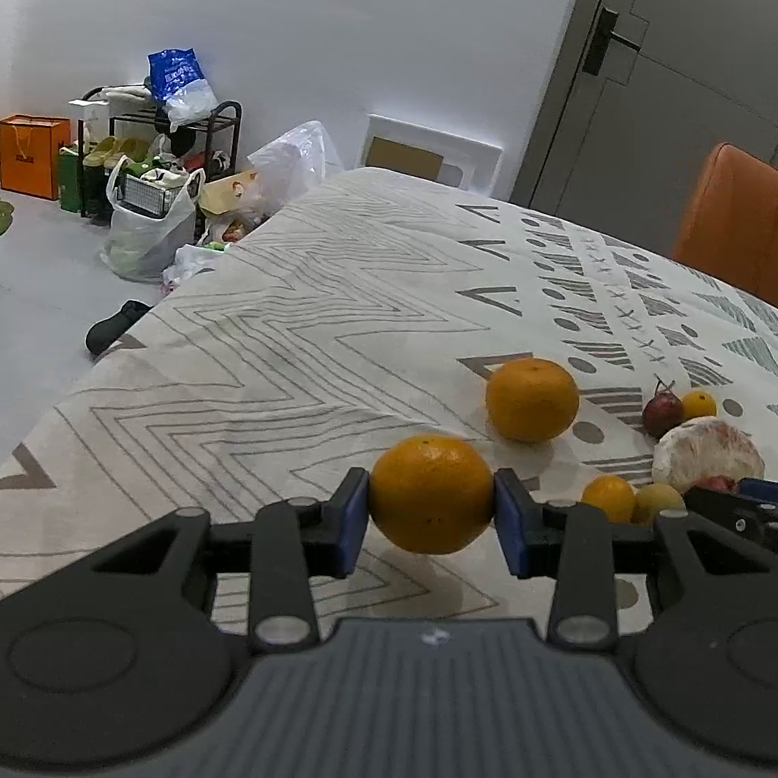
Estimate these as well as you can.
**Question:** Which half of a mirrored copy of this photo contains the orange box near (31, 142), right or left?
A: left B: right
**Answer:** B

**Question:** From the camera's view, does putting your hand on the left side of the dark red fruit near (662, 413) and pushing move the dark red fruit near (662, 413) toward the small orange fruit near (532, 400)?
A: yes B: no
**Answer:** B

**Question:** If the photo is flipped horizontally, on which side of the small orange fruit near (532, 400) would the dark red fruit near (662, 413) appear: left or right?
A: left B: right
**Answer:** A

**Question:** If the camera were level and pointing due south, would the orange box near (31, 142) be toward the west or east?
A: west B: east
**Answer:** B

